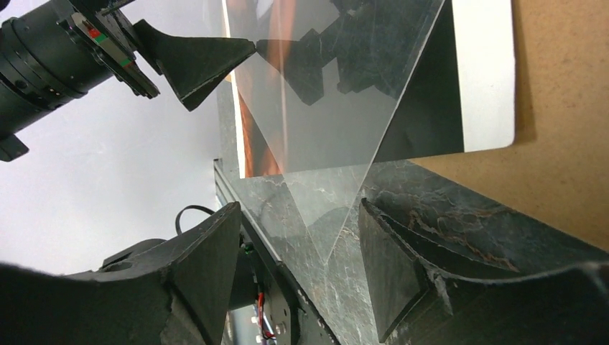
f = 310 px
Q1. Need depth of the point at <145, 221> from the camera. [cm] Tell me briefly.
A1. The point at <145, 221> sits 58.6 centimetres from the camera.

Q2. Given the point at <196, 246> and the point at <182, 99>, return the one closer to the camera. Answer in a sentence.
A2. Checking the point at <196, 246> against the point at <182, 99>, the one with less depth is the point at <196, 246>.

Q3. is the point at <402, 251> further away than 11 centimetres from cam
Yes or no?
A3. no

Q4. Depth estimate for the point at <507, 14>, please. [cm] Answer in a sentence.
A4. In camera coordinates, the point at <507, 14> has a depth of 7.6 centimetres.

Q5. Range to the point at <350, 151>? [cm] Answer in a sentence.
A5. The z-distance from the camera to the point at <350, 151> is 15.6 centimetres.

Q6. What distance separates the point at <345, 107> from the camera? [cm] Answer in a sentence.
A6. The point at <345, 107> lies at roughly 15.4 centimetres from the camera.

